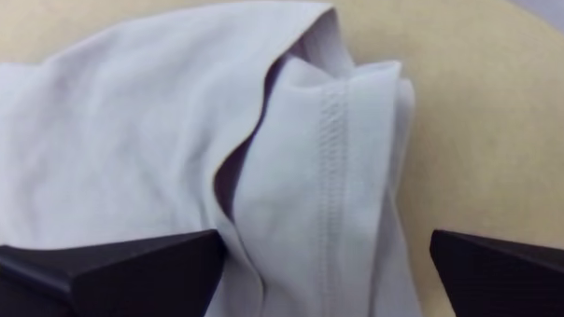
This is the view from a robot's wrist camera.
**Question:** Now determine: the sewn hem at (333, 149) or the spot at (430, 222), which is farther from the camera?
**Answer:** The spot at (430, 222)

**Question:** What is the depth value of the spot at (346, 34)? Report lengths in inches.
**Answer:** 7.1 in

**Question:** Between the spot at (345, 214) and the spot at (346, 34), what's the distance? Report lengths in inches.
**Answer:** 5.0 in

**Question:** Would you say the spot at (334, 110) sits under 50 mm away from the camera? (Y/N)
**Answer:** N

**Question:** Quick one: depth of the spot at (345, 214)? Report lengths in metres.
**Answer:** 0.096 m

